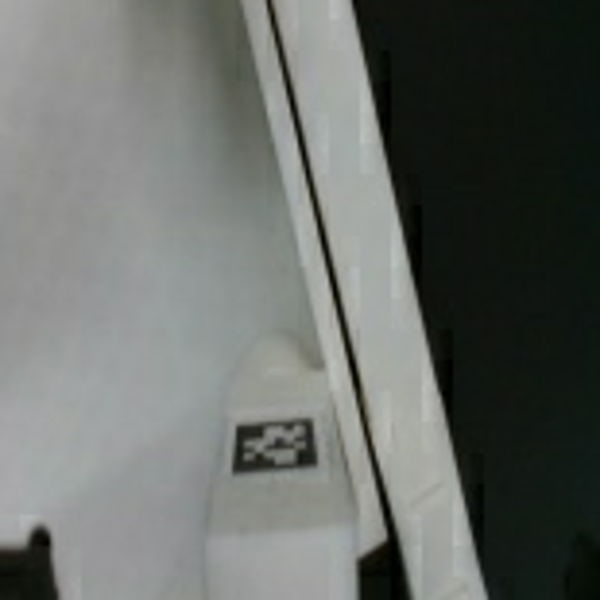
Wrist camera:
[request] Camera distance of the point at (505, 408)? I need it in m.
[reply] Roughly 0.212 m.
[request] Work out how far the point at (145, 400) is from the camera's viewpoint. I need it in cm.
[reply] Roughly 20.5 cm.
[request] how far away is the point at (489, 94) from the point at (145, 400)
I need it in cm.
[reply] Roughly 12.7 cm.
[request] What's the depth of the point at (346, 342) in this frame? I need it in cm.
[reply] Roughly 18.1 cm.
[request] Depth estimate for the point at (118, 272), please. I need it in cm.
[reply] Roughly 19.9 cm.
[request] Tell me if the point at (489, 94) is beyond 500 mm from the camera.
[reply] No.
